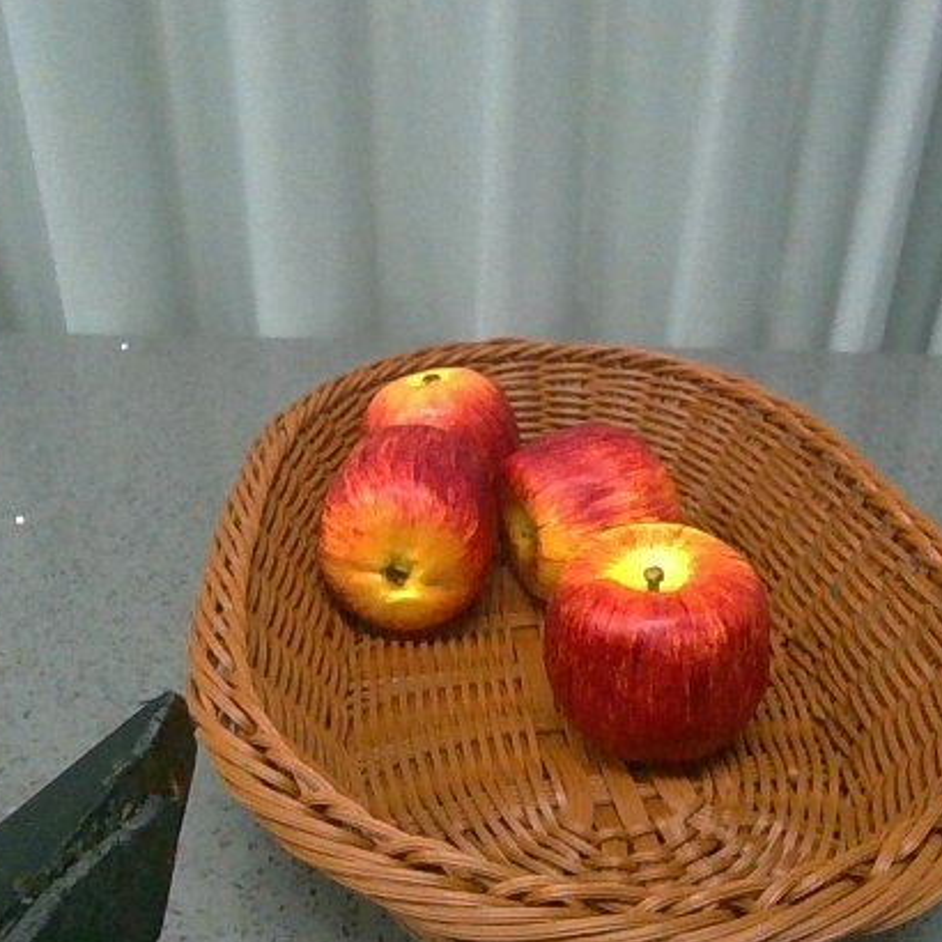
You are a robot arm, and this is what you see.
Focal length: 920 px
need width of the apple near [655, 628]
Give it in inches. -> 2.5
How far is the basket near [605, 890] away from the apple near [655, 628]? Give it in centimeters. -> 8.2
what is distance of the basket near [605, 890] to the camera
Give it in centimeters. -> 18.0
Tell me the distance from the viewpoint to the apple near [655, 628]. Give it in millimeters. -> 246
